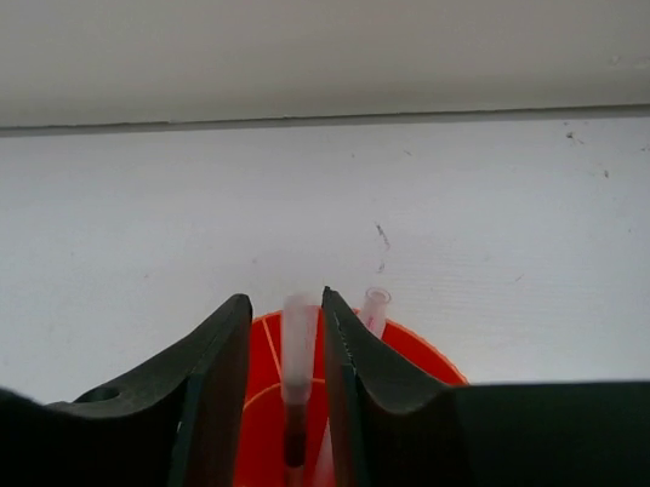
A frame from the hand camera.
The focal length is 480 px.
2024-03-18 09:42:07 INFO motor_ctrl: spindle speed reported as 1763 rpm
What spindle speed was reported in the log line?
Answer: 1763 rpm
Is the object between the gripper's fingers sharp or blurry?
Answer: Somewhat blurry
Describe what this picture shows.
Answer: Two dark gripper fingers are positioned around a slim, pale-topped object over a round red item on a white surface, with another translucent tube-like object beside it.
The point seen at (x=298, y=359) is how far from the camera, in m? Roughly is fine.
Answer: Around 0.22 meters
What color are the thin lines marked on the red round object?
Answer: Orange
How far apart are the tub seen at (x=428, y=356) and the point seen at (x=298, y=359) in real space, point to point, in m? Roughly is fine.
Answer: Around 0.06 meters
